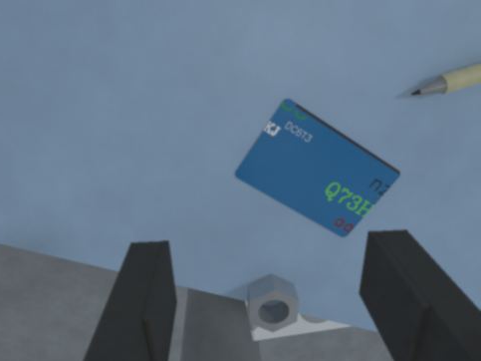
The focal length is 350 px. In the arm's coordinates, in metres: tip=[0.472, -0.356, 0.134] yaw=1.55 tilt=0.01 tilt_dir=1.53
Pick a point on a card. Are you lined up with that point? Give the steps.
Card: at (316, 170)
Spot straight below the gripper: (240, 140)
Gap right in the picture ≈ 0.043 m
Gap up in the picture ≈ -0.020 m
Picture right, in the arm's axes = (cos(yaw), sin(yaw)) = (cos(1.55), sin(1.55)) = (0.021, 1.000)
Picture up, in the arm's axes = (-sin(yaw), cos(yaw)) = (-1.000, 0.021)
Move = gap right · picture right + gap up · picture up = 0.043 · (0.021, 1.000) + (-0.020) · (-1.000, 0.021) = (0.021, 0.043) m
Target = tip + move = (0.472, -0.356) + (0.021, 0.043) = (0.493, -0.313) m
Distance to move = √(0.021² + 0.043²) = 0.048 m
Lined up (within 0.02 m)? 0.048 ≥ 0.02, so no
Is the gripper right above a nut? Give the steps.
Nut: at (276, 311)
Spot straight below the gripper: (240, 140)
Gap right in the picture ≈ 0.021 m
Gap up in the picture ≈ -0.124 m
Picture right, in the arm's axes = (cos(yaw), sin(yaw)) = (cos(1.55), sin(1.55)) = (0.021, 1.000)
Picture up, in the arm's axes = (-sin(yaw), cos(yaw)) = (-1.000, 0.021)
Move = gap right · picture right + gap up · picture up = 0.021 · (0.021, 1.000) + (-0.124) · (-1.000, 0.021) = (0.124, 0.018) m
Target = tip + move = (0.472, -0.356) + (0.124, 0.018) = (0.596, -0.338) m
Distance to move = √(0.124² + 0.018²) = 0.125 m
Lined up (within 0.02 m)? 0.125 ≥ 0.02, so no
